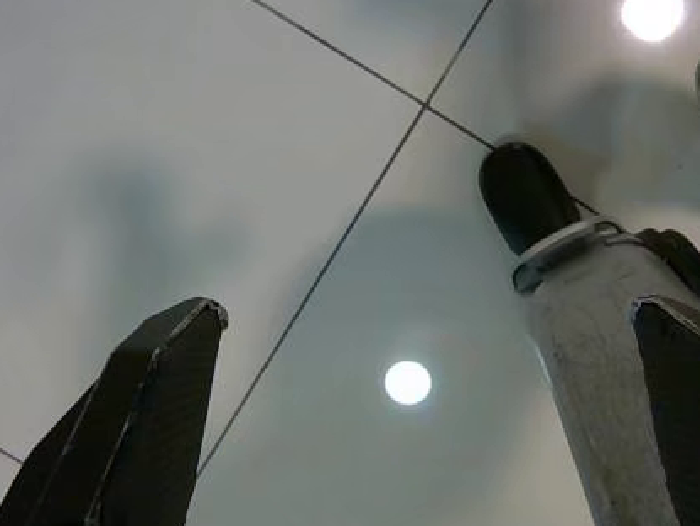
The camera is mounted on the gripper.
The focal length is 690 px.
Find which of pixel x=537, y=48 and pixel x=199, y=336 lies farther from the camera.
pixel x=537, y=48
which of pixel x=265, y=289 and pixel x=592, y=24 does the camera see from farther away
pixel x=265, y=289
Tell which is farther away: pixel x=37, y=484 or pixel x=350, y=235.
pixel x=350, y=235
